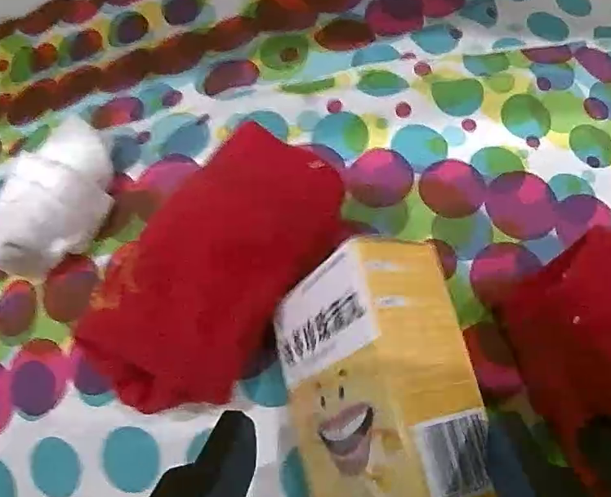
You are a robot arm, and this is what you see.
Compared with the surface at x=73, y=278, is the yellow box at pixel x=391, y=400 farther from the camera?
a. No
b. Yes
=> a.
